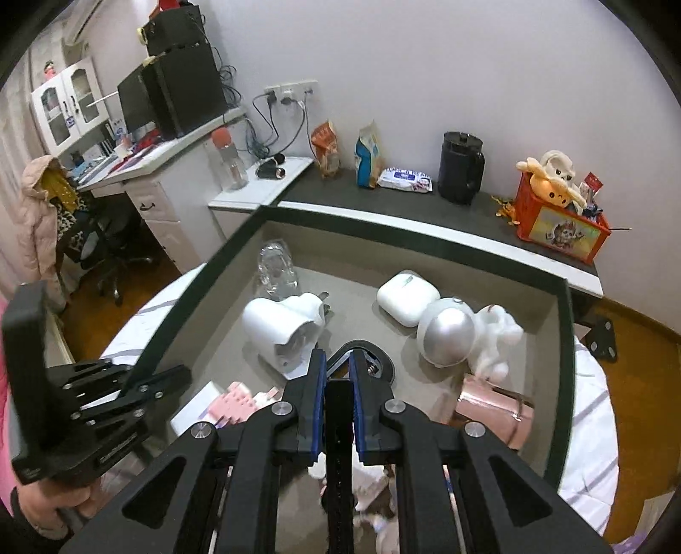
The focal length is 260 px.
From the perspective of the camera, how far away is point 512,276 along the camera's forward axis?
169 mm

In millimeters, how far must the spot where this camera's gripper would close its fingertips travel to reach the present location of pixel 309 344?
55

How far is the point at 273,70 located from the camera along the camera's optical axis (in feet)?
2.407

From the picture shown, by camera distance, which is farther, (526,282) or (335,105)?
(335,105)

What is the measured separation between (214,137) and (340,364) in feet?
3.085

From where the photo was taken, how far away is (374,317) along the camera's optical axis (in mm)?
210

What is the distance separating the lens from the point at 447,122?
693 millimetres

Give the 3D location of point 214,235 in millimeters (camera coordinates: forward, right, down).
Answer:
(1016, -514, -240)

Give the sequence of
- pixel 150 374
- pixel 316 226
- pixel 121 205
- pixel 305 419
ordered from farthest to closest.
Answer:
pixel 121 205 → pixel 316 226 → pixel 150 374 → pixel 305 419

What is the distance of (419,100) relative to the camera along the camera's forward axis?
67.4 centimetres

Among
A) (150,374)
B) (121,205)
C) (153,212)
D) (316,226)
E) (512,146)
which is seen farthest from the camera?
(121,205)

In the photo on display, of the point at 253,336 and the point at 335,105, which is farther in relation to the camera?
the point at 335,105

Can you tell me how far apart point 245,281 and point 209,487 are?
208 mm

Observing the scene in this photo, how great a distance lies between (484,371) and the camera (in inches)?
5.60

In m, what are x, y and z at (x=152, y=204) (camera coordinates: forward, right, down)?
(0.780, -0.698, -0.333)

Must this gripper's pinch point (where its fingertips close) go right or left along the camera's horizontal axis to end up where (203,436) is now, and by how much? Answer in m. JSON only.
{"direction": "left", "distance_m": 0.039}

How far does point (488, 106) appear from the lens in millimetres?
580

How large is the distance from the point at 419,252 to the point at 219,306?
176 millimetres

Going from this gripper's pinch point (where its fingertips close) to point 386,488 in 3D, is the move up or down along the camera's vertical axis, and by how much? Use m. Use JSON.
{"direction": "down", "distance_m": 0.075}

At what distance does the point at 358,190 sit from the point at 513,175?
0.588 meters

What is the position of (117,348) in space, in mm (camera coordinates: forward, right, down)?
(219, -251, 64)

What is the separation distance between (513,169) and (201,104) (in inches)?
47.12

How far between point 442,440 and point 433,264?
0.155 m

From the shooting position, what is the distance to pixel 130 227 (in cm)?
121.0

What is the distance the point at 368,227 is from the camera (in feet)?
0.668

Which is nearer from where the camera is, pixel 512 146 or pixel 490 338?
pixel 490 338

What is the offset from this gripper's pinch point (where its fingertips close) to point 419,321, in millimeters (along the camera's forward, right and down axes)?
(47, 57, -17)
